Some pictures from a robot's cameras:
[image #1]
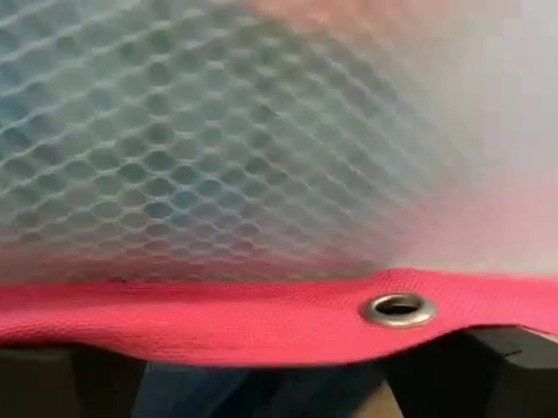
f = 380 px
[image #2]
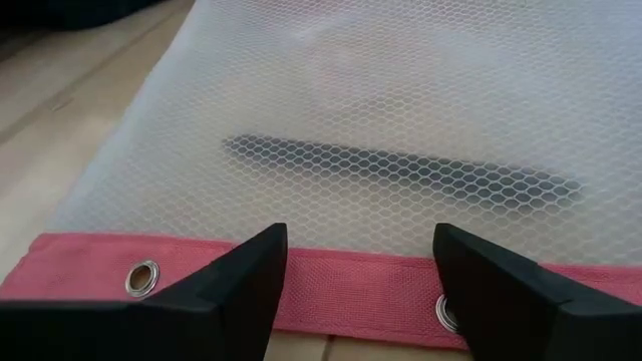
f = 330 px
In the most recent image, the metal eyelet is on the left.
